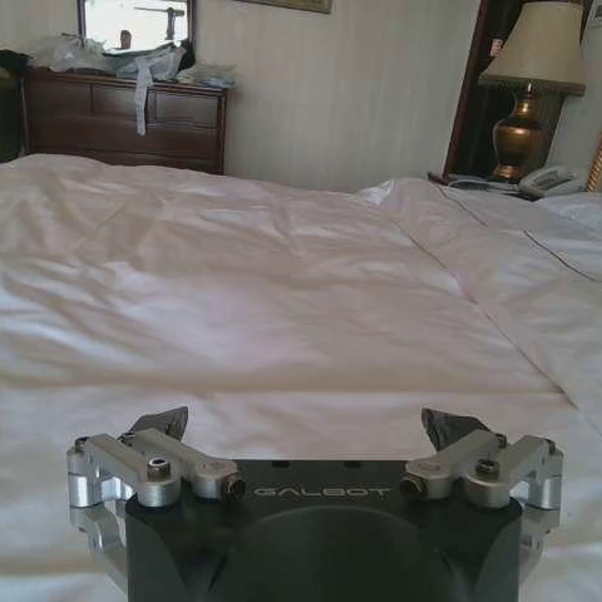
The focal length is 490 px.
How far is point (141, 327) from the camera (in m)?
0.57
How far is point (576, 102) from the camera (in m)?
2.19
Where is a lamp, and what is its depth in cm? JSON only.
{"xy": [532, 75], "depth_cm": 201.1}
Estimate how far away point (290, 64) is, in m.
3.25
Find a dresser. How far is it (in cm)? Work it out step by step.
Pixel: (126, 119)
Edge pixels: (23, 109), (225, 128)
Apparent size = sqrt((225 - 23)^2 + (128 - 109)^2) = 203 px
Real size ≈ 116.1 cm
Depth = focal length * real size / apparent size = 490 * 116.1 / 203 = 280.2 cm
